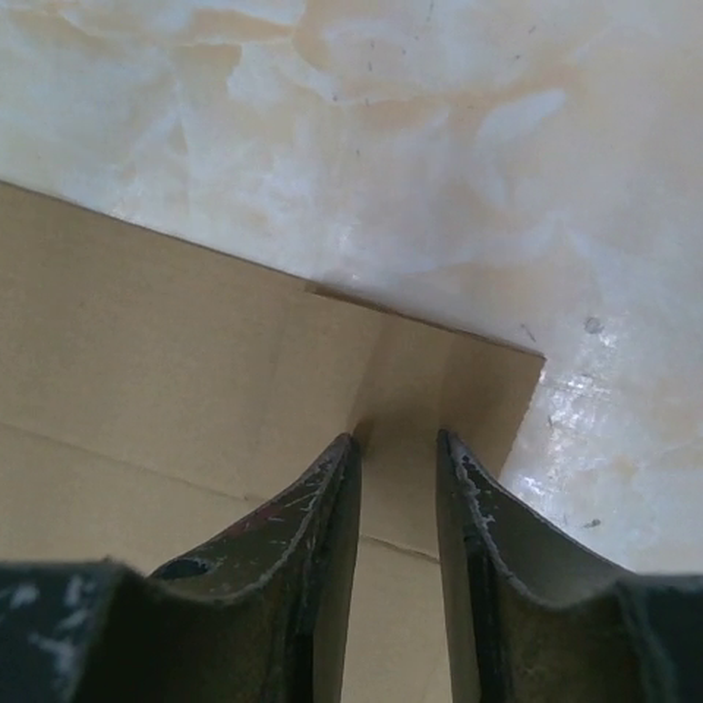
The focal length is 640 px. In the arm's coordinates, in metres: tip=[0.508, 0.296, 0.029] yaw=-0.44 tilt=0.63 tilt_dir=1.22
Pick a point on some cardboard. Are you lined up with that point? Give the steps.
Cardboard: pixel (73, 384)
Spot straight below the gripper: (398, 436)
Error right in the picture ≈ -0.079 m
Error up in the picture ≈ 0.011 m
Picture right, in the arm's axes = (cos(yaw), sin(yaw)) = (cos(-0.44), sin(-0.44)) = (0.905, -0.426)
Picture up, in the arm's axes = (-sin(yaw), cos(yaw)) = (0.426, 0.905)
Move = error right * picture right + error up * picture up = -0.079 * (0.905, -0.426) + 0.011 * (0.426, 0.905) = (-0.067, 0.044) m
Target = tip + move = (0.508, 0.296) + (-0.067, 0.044) = (0.441, 0.340) m
Length of the move = sqrt((-0.067)^2 + 0.044^2) = 0.080 m
Lined up (within 0.02 m)? 0.080 >= 0.02, so no
